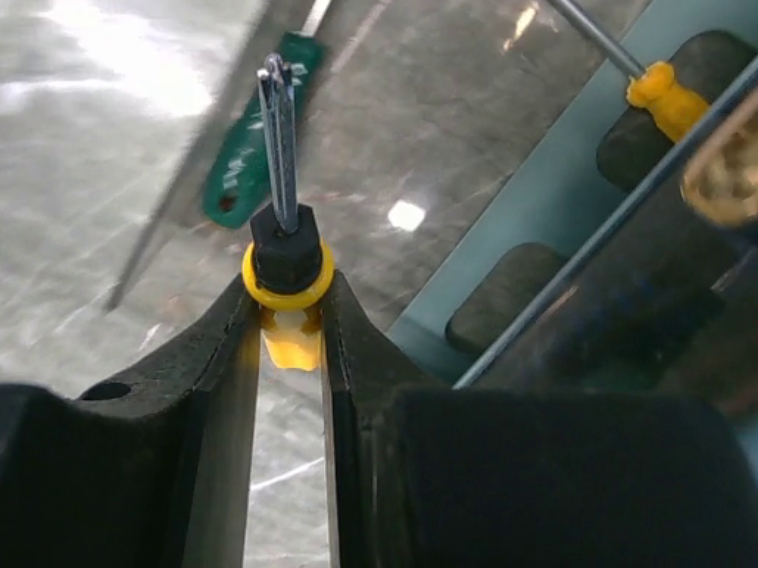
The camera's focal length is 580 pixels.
Fingertips to the screwdriver @ (655, 90): how far?
A. 8.2 centimetres
B. 17.0 centimetres
=> B. 17.0 centimetres
